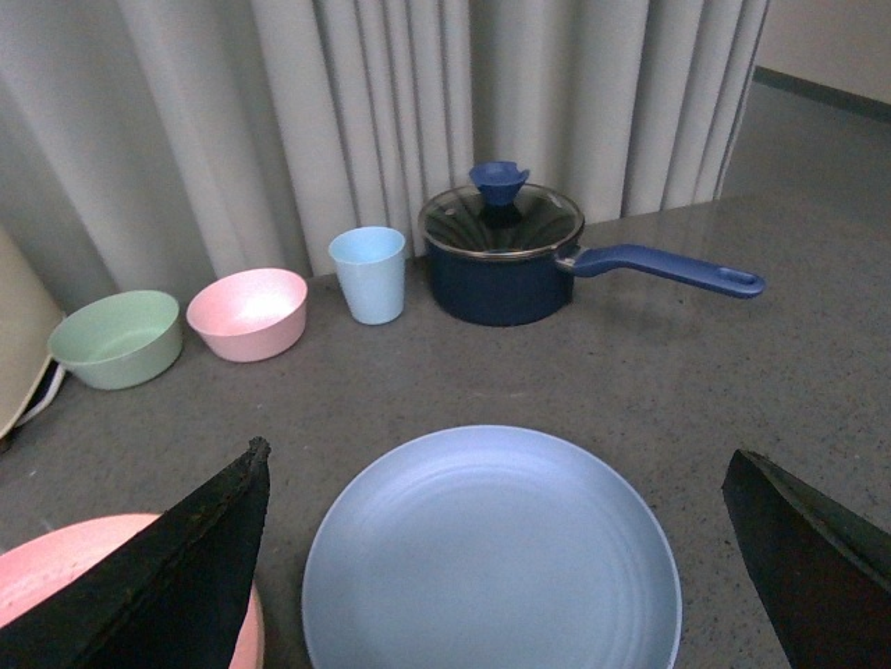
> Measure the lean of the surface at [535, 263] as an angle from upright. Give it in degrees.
3
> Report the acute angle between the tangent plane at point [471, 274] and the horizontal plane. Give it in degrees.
87
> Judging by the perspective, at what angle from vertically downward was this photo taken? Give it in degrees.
53
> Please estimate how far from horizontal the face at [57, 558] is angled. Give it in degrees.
45
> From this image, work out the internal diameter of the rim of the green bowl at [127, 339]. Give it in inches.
4.4
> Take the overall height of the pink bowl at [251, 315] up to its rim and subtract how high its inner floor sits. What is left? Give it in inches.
1.6
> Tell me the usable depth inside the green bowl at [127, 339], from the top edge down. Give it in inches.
1.5
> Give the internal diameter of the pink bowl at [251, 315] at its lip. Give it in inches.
4.3
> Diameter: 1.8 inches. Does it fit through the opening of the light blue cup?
yes
